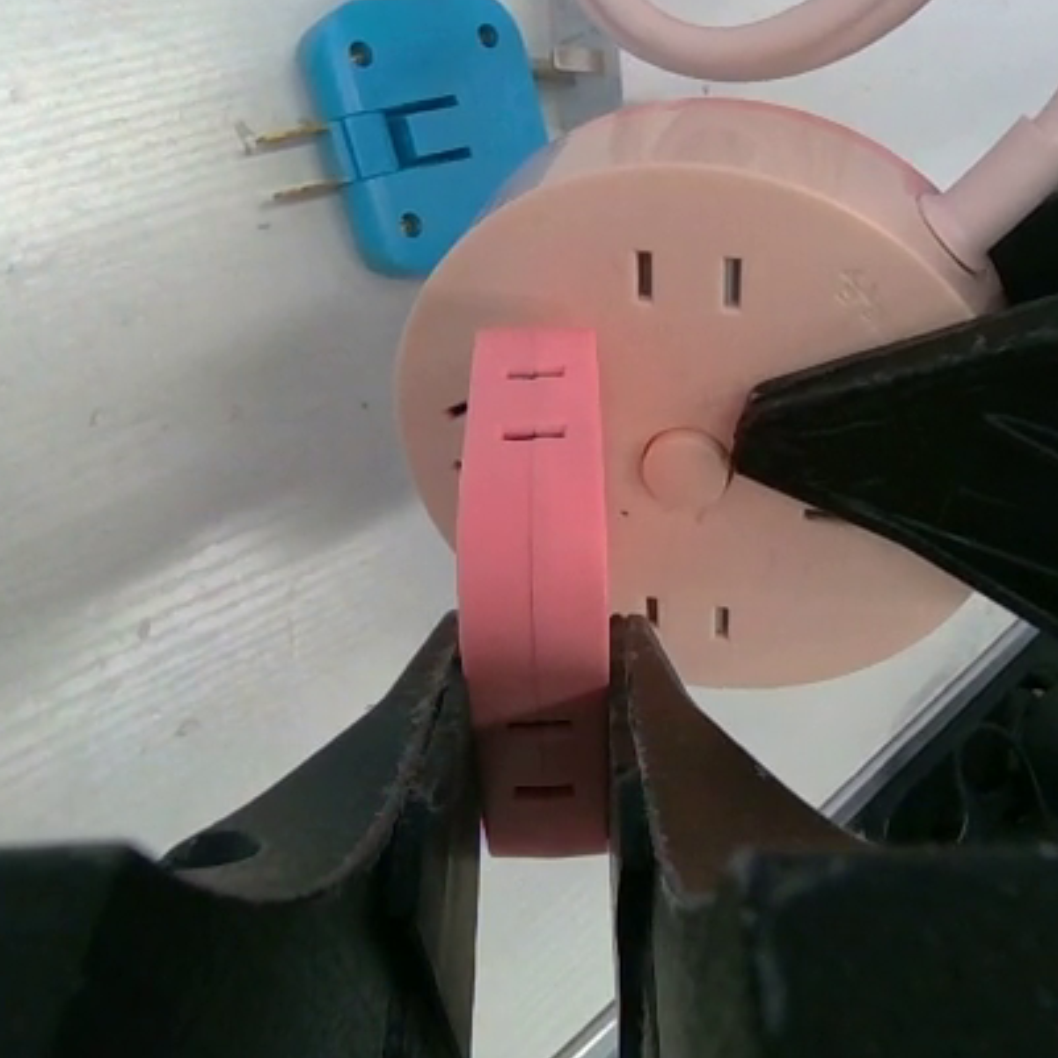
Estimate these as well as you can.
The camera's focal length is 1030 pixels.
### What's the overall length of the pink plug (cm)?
approx. 6.9 cm

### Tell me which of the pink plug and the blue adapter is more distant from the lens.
the blue adapter

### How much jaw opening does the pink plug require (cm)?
approx. 1.6 cm

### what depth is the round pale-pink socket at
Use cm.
approx. 15.9 cm

